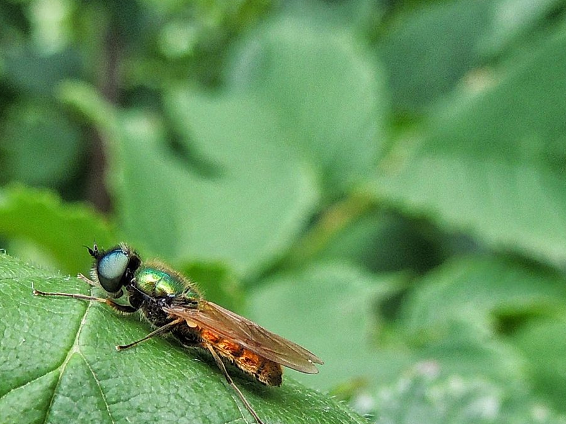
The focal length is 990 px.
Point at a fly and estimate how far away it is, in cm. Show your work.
Location: (190, 319)
Endpoints: (91, 267), (315, 373)
Span in the image = sqrt((315 - 91)**2 + (373 - 267)**2) = 248 px
Physical span ~ 1.1 cm
Depth = focal length * physical span / span in the image = 990 * 1.1 / 248 = 4.4 cm
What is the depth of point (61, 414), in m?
0.034
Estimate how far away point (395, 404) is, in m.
0.057
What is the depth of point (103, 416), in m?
0.035
